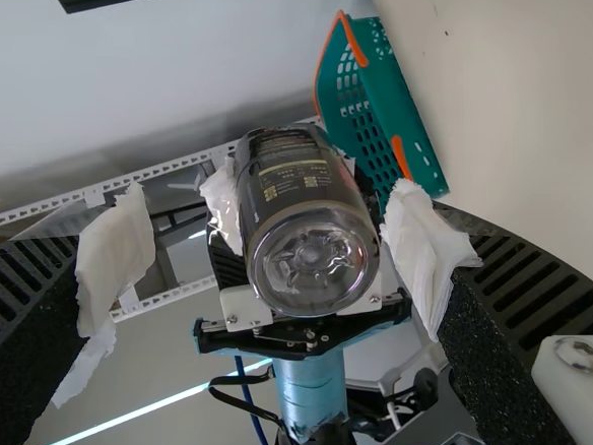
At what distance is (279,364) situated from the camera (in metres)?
0.304

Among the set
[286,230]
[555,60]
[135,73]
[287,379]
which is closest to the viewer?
[286,230]

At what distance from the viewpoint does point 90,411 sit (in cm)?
224.3

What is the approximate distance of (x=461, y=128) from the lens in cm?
55.8

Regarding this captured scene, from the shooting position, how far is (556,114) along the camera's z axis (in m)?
0.410

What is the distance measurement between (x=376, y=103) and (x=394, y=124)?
1.76 inches

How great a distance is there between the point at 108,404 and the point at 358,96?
7.395 ft

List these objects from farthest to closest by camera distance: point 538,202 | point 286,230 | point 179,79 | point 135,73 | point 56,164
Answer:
point 56,164 > point 179,79 > point 135,73 > point 538,202 > point 286,230

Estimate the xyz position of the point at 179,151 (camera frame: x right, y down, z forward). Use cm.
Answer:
(-41.2, -24.8, 139.1)

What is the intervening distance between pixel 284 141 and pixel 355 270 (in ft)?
0.302

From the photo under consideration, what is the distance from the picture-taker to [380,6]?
63.3 centimetres

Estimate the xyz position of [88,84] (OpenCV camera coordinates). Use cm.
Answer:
(-42.7, -28.3, 80.2)

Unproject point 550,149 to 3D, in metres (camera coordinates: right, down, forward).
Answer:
(0.278, -0.079, 0.433)

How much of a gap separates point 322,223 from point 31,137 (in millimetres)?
1021

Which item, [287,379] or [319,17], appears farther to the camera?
[319,17]

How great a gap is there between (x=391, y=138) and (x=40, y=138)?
845 mm

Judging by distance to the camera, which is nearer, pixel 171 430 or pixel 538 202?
pixel 538 202

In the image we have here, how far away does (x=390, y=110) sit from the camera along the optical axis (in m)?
0.635

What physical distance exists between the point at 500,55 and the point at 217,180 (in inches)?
15.19

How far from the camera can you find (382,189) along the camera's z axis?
34.56 inches

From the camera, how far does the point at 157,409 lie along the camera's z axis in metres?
2.293

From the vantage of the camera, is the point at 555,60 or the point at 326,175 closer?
the point at 326,175

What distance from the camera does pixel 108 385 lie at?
7.406 ft
